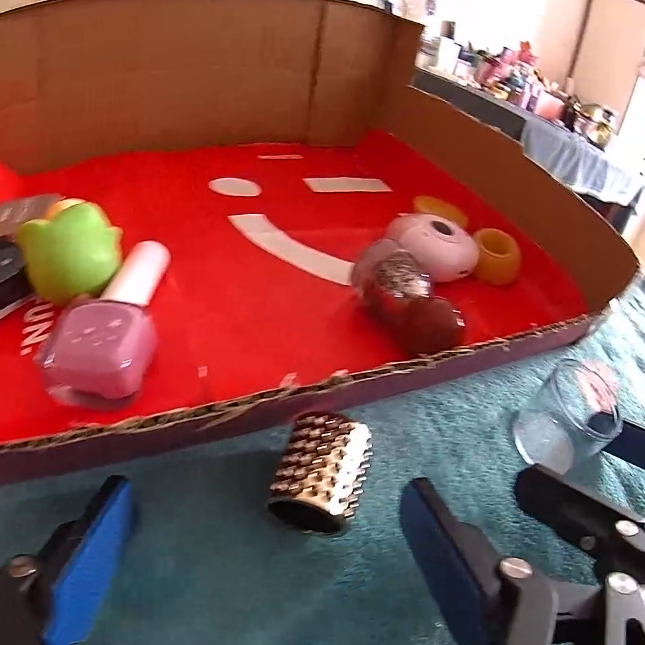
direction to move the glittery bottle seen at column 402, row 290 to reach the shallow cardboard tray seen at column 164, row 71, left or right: left
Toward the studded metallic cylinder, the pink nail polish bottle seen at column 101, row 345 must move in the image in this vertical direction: down.
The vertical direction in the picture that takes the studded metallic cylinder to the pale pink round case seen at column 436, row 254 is up.
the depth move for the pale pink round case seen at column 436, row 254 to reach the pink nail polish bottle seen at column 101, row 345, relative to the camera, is closer
